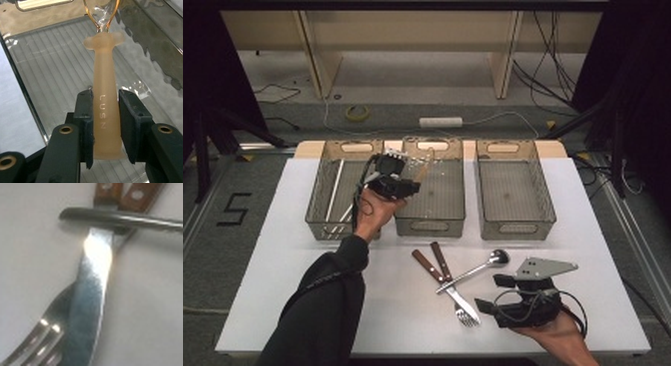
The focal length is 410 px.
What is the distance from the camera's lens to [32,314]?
19.0 centimetres

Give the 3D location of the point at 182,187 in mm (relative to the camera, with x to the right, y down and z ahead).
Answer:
(48, -46, 214)

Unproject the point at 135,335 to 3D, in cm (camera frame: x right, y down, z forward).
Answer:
(1.9, 2.6, 17.7)

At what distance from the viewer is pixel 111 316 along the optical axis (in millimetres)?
183

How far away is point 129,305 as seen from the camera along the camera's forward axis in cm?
18.5

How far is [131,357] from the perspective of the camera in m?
0.17

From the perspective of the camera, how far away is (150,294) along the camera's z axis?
18.6 centimetres

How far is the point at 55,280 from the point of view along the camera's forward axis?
19.7cm

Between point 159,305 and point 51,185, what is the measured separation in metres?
0.10

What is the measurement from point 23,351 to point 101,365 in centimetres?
3.5

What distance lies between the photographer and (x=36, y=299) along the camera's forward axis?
7.63 inches

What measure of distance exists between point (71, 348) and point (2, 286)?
0.05m

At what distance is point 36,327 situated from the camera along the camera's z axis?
182 millimetres

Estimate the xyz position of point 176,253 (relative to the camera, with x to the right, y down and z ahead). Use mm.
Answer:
(40, -10, 194)

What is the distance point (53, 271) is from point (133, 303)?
4.3cm

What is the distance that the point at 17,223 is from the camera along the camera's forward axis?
0.22 m
